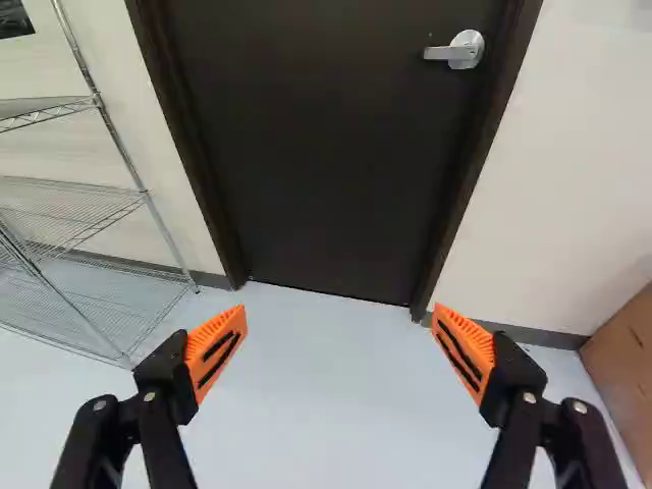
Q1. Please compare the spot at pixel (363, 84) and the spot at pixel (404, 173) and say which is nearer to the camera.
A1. The spot at pixel (363, 84).

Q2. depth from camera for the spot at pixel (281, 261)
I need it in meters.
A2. It's about 1.220 m away.

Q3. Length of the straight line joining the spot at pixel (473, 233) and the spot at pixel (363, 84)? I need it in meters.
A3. About 0.572 m apart.

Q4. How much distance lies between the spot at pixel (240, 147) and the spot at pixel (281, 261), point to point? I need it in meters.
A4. Around 0.553 m.

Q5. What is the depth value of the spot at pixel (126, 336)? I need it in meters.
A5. About 1.103 m from the camera.

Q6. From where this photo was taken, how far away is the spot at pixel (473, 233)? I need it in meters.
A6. Its depth is about 0.813 m.

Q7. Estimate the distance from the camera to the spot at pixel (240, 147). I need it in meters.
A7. About 0.859 m from the camera.

